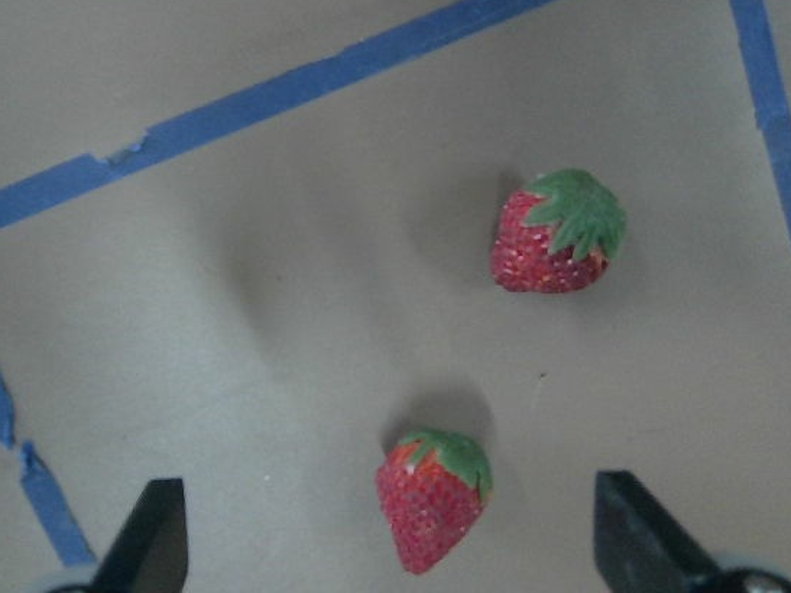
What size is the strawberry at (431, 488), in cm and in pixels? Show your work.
Real size ≈ 3.4 cm
Edge pixels: (392, 531), (474, 443)
Apparent size = sqrt((474 - 392)^2 + (531 - 443)^2) = 120 px
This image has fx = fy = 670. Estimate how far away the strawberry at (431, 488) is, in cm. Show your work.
Distance = focal length * real size / apparent size = 670 * 3.4 / 120 = 19.0 cm
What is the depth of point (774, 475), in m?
0.221
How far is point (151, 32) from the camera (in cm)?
18.3
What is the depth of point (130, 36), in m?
0.182
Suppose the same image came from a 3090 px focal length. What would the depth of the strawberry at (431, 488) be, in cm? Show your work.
Distance = focal length * real size / apparent size = 3090 * 3.4 / 120 = 87.5 cm
